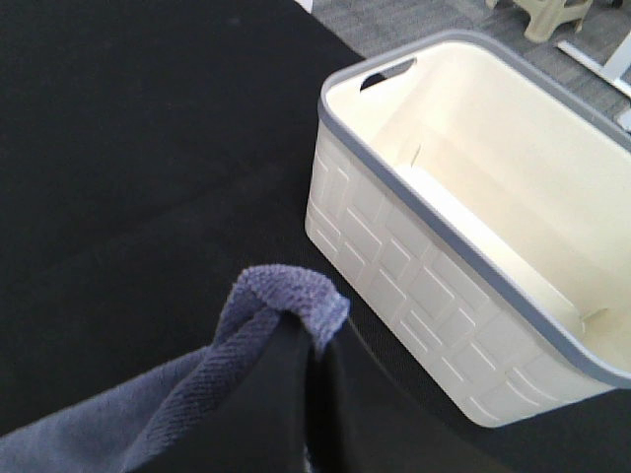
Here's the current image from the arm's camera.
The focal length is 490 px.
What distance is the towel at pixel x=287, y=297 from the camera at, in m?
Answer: It's 0.108 metres away.
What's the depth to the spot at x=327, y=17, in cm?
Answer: It's 222.4 centimetres away.
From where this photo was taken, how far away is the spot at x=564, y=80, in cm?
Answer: 225.9 centimetres or so.
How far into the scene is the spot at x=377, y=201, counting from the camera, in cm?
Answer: It's about 44.3 centimetres away.
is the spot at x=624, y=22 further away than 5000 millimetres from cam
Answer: No
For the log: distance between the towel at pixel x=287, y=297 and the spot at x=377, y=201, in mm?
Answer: About 343 millimetres, straight-line.
